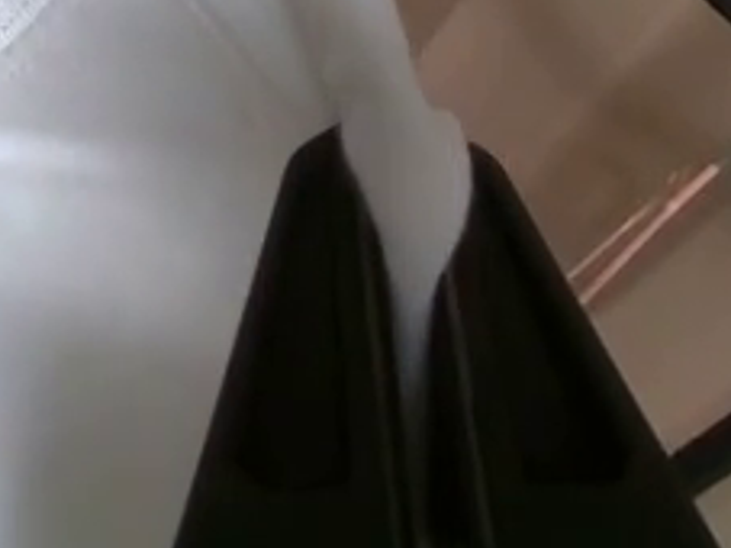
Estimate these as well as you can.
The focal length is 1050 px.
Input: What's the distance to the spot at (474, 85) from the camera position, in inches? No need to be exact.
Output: 27 inches.
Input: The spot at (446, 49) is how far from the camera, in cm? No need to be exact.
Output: 69 centimeters.
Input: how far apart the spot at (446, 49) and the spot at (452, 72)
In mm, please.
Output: 16 millimeters.
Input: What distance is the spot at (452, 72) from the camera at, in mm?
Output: 695 millimeters.
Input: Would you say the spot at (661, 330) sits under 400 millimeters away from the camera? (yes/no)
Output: No.
